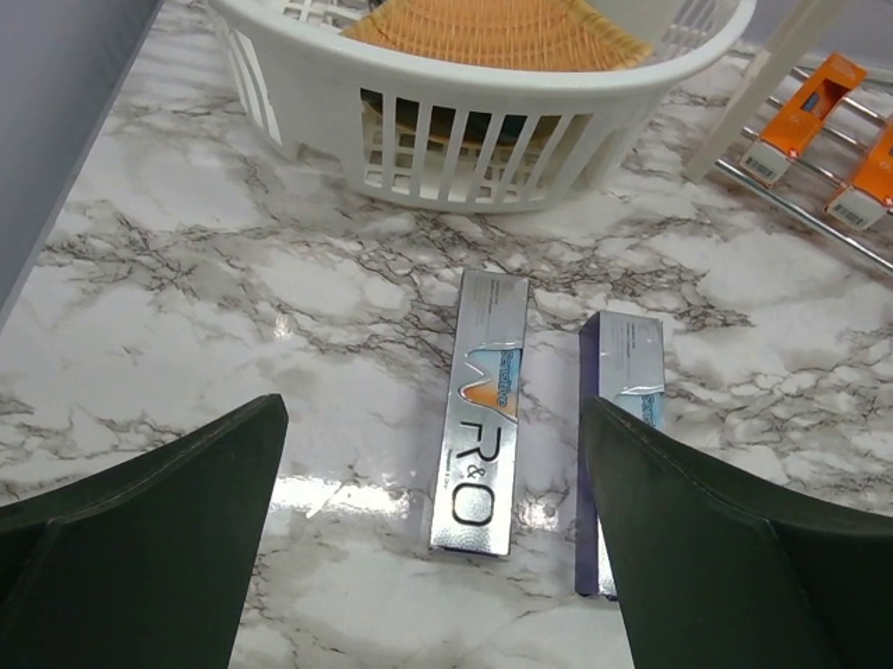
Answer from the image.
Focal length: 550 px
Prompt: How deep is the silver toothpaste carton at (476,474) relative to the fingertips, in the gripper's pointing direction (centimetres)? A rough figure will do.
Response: about 7 cm

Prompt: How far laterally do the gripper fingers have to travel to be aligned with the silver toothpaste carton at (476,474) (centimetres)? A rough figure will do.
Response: right 2 cm

